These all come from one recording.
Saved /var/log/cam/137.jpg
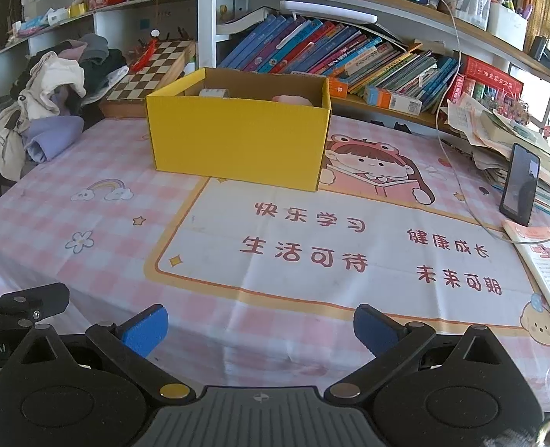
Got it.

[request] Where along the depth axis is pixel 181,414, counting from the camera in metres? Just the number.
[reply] 0.046
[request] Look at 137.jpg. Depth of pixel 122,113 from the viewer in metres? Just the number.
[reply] 0.570
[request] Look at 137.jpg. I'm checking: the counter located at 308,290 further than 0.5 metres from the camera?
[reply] no
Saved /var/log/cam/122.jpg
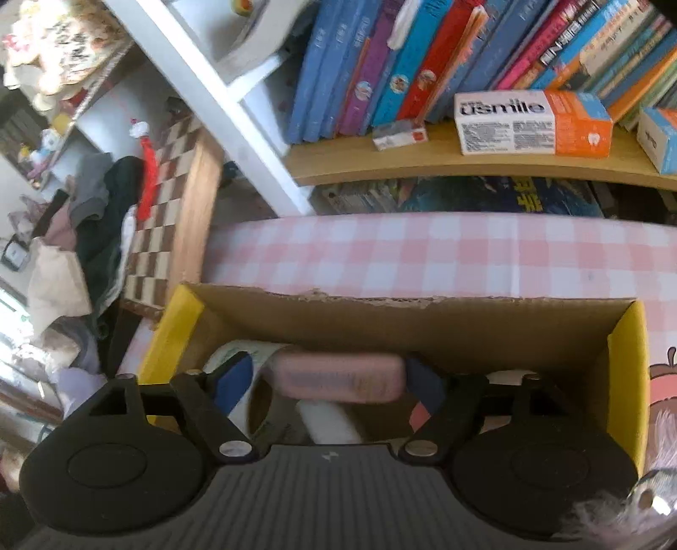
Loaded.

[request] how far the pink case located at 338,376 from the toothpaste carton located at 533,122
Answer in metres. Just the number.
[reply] 0.243
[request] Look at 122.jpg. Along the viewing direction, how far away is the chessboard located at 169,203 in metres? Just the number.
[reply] 0.350
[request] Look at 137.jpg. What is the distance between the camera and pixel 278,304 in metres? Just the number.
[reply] 0.252
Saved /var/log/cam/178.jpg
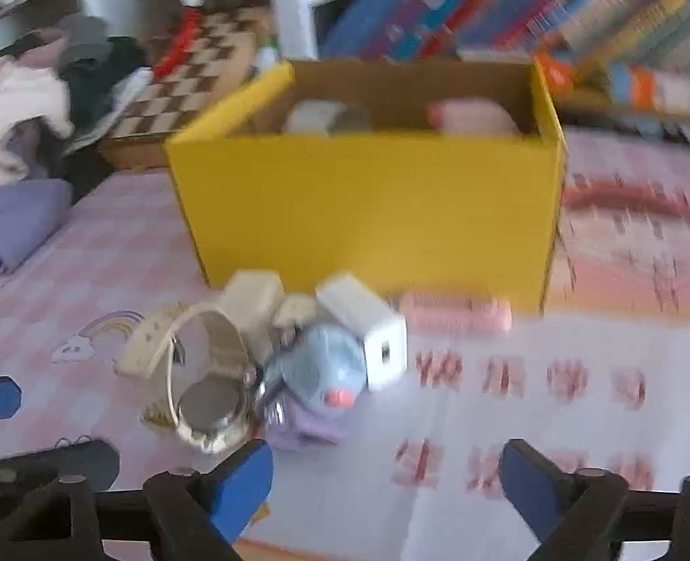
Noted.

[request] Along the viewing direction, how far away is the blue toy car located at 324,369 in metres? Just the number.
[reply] 0.224
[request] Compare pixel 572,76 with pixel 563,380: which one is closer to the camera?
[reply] pixel 563,380
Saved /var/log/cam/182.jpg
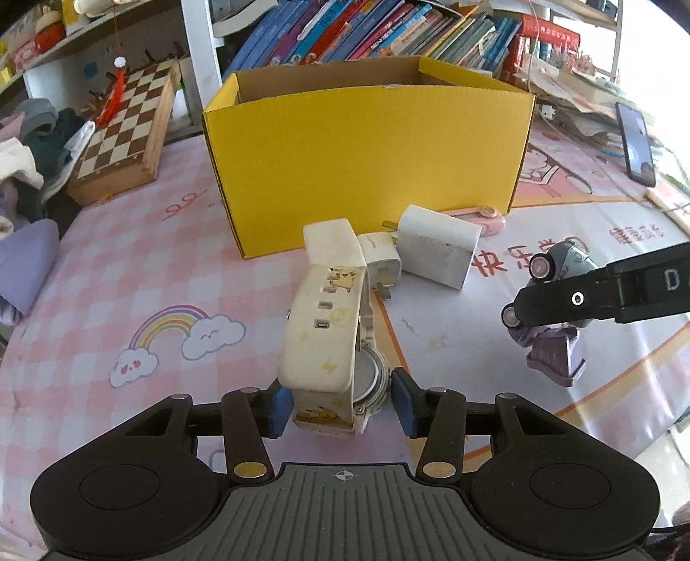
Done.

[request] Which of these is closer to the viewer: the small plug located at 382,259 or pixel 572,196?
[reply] small plug located at 382,259
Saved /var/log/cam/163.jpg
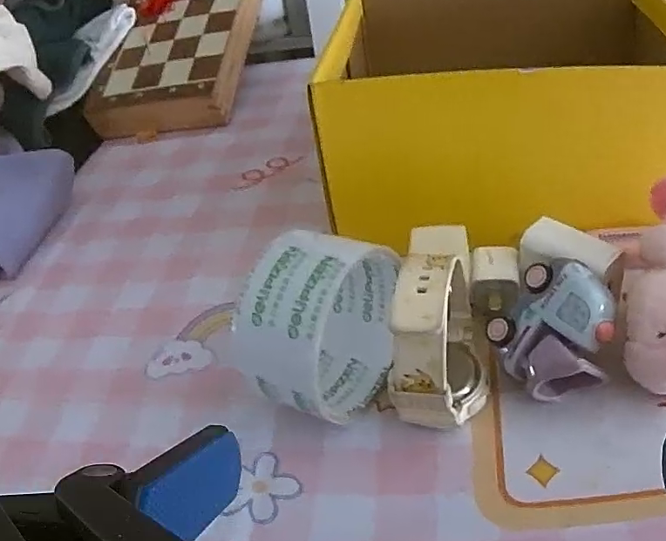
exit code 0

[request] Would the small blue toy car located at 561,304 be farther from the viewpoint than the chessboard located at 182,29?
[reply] no
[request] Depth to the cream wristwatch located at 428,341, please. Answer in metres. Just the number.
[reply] 0.247
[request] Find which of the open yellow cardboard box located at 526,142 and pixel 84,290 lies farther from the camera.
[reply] pixel 84,290
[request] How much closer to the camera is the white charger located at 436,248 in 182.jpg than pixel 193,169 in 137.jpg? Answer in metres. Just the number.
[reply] 0.201
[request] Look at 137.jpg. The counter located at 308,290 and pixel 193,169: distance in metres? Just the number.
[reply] 0.240
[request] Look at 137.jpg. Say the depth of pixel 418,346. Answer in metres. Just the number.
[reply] 0.071
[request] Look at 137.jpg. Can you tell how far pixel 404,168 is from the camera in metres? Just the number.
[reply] 0.487
